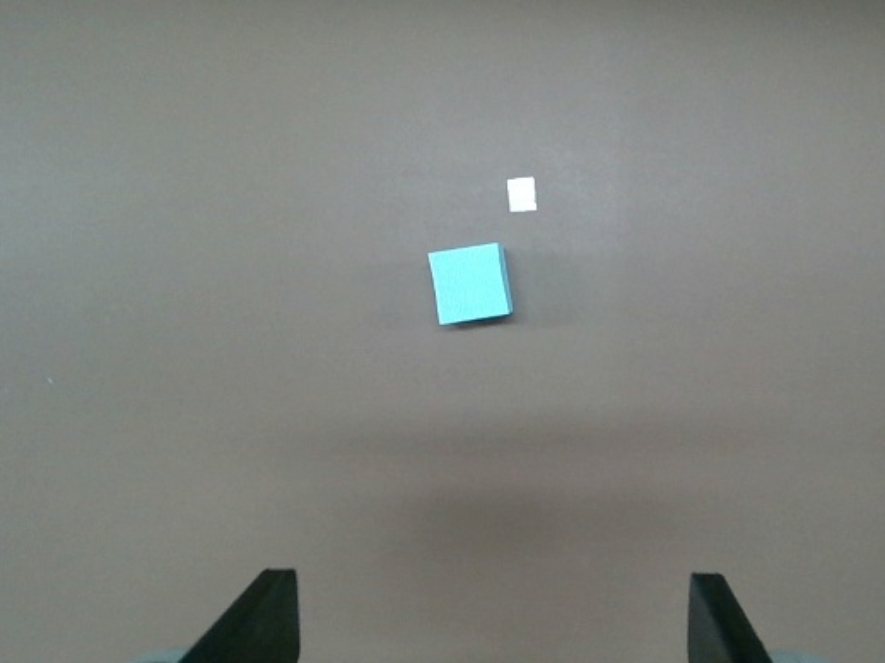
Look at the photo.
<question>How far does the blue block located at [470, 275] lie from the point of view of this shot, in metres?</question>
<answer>0.555 metres</answer>
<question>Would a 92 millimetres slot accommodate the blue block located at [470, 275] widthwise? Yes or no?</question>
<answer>yes</answer>
